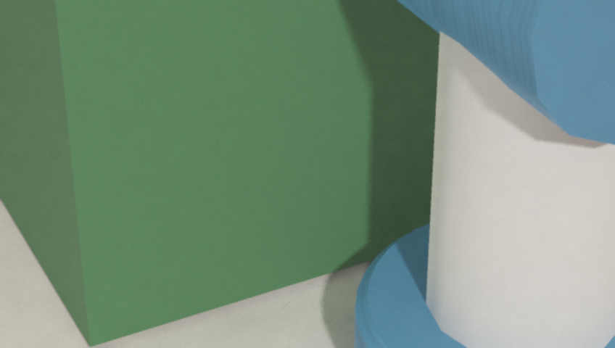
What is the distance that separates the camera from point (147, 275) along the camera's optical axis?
55.9 cm

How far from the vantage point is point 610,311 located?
0.51 m

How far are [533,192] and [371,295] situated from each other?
88 mm

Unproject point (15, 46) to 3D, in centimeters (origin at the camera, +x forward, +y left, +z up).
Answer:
(55.0, 10.1, 4.4)

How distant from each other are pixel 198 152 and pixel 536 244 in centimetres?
12.6

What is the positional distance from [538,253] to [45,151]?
0.583 feet

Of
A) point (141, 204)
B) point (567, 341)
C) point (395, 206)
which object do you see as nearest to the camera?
point (567, 341)

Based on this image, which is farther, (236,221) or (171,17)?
(236,221)

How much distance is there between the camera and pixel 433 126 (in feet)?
1.92

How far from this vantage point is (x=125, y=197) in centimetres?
53.8

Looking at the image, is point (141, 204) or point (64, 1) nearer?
point (64, 1)

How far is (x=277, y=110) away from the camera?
54.9cm

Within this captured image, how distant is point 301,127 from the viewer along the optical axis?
55.7 centimetres

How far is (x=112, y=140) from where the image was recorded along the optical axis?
0.52 metres

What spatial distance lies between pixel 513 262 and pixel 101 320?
156 millimetres

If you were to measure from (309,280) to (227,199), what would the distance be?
0.198 feet

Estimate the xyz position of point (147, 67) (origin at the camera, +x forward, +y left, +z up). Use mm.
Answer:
(515, 52, 35)

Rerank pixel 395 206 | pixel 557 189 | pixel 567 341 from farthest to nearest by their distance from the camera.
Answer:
1. pixel 395 206
2. pixel 567 341
3. pixel 557 189

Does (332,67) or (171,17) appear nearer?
(171,17)

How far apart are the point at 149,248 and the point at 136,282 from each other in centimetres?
1.4

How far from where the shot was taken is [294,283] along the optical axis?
0.59 m

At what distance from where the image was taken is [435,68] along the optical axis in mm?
572

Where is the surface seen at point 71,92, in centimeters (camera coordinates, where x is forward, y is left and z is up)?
(50.7, 7.5, 2.6)
